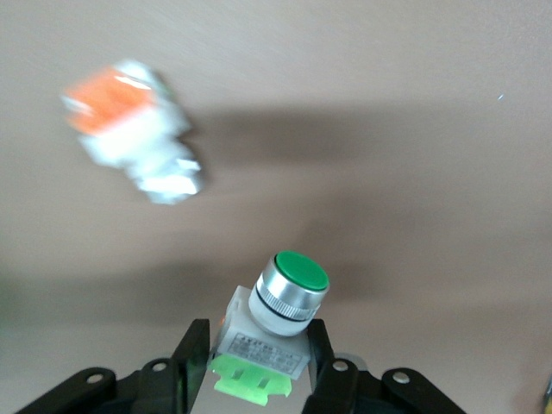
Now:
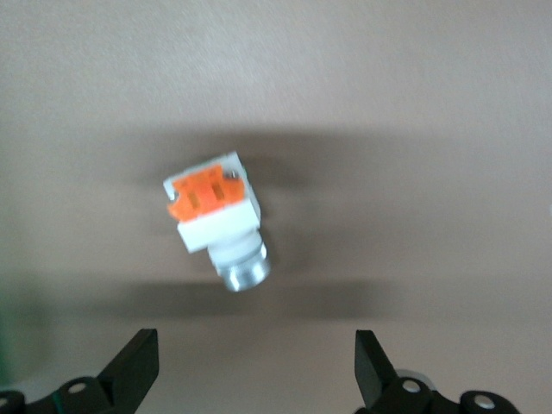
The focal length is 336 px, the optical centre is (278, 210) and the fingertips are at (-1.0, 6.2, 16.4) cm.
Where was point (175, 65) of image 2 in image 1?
out of view
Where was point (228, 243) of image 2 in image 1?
[145, 154]
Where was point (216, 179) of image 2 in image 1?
[120, 88]
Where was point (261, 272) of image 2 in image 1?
[193, 186]
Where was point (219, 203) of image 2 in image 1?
[125, 111]
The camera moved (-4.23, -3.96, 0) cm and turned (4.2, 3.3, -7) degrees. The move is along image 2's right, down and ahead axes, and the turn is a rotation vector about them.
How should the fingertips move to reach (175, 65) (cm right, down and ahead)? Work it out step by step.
Same point in image 1: out of view, so can't triangulate
Estimated depth: about 15.8 cm
Right of the camera = (x - centre x) * depth / focal length = (175 - 278) * 15.8 / 336 = -4.8 cm
Down from the camera = (y - centre y) * depth / focal length = (65 - 210) * 15.8 / 336 = -6.8 cm
From the fingertips = (right, down, depth) - fingertips = (-4.8, -6.8, 15.8) - (-1.0, 6.2, 16.4) = (-3.8, -13.0, -0.6) cm
Between the fingers? no
